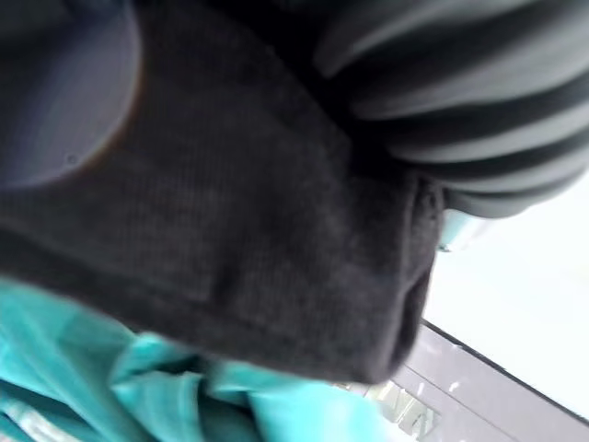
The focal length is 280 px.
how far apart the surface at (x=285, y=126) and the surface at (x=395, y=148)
Roughly 1.1 inches.
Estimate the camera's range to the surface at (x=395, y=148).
Roughly 2.8 inches.
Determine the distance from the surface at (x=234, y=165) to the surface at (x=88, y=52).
Roughly 1.5 inches.
